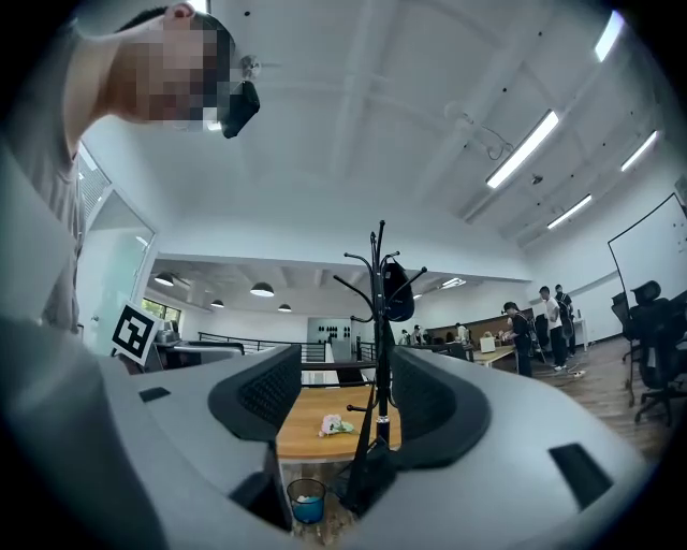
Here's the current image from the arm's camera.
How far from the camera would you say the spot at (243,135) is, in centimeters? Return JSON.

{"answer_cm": 166.8}

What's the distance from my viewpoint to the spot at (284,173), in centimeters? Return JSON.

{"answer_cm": 236.2}

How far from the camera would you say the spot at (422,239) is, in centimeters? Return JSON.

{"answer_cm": 247.9}

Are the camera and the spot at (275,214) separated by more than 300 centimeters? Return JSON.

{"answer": false}

